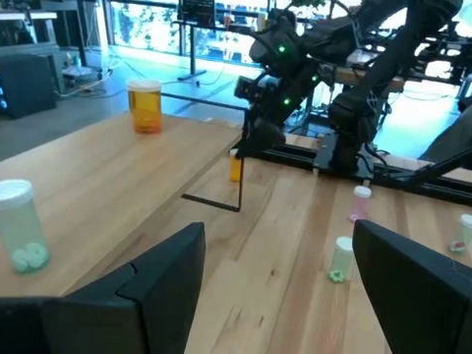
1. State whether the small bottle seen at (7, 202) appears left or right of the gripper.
Left
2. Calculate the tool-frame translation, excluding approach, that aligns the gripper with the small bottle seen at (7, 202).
16.2 cm left, 2.5 cm down
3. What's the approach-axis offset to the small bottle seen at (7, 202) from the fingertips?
Around 8.4 cm
